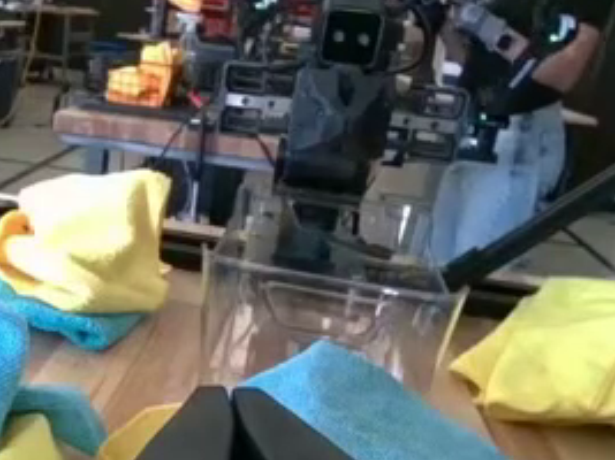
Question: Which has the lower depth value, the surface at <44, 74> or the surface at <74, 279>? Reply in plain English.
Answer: The surface at <74, 279> is closer.

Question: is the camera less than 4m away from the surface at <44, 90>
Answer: no

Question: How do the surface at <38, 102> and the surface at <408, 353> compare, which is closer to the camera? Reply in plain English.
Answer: The surface at <408, 353> is in front.

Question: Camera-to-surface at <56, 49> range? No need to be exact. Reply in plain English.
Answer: Somewhere near 5.2m.

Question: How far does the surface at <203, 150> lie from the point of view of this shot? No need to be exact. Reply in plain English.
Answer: About 1.8m from the camera.

